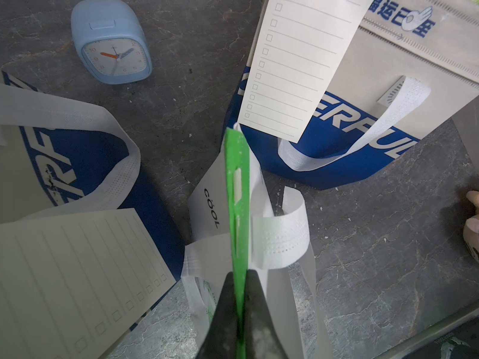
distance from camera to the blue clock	281mm
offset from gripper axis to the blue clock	left 181mm, then up 114mm
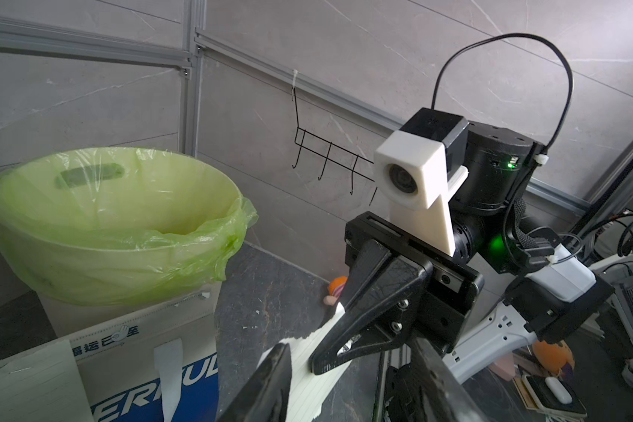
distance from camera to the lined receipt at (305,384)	139mm
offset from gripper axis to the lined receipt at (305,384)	left 25mm, then down 53mm
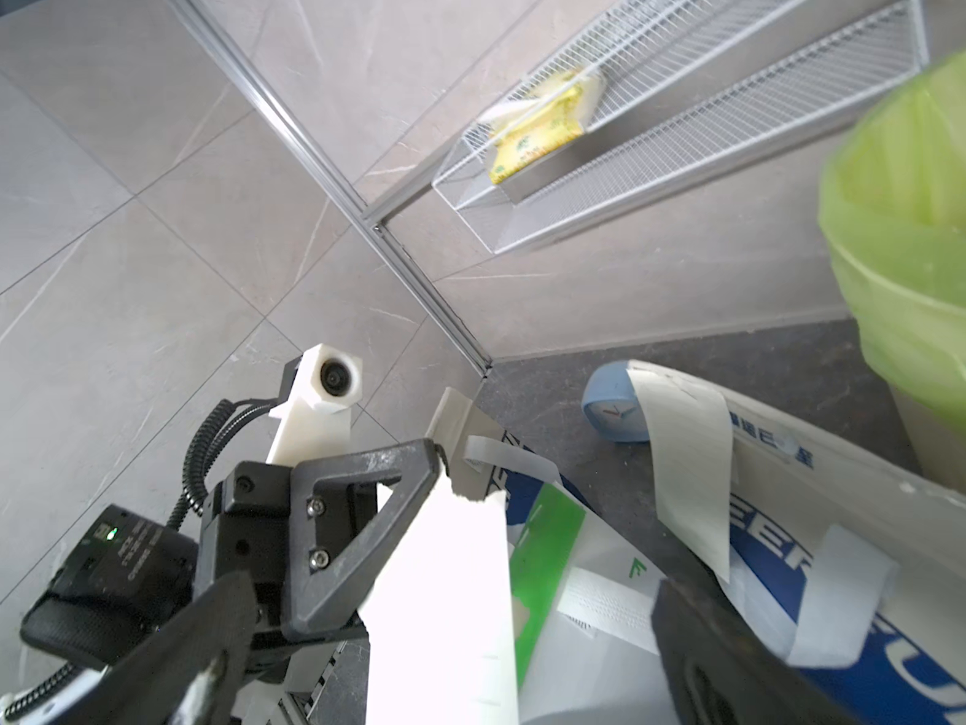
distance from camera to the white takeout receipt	136mm
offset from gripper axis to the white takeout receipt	left 7mm, then down 38mm
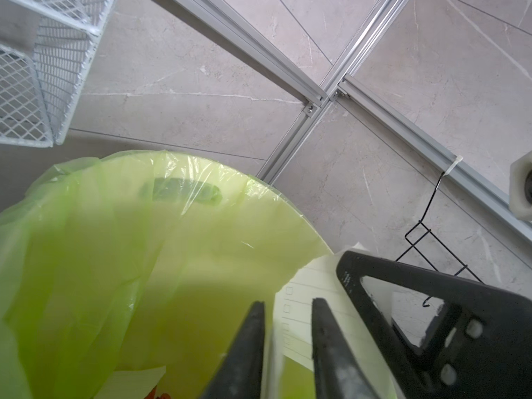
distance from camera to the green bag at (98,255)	172mm
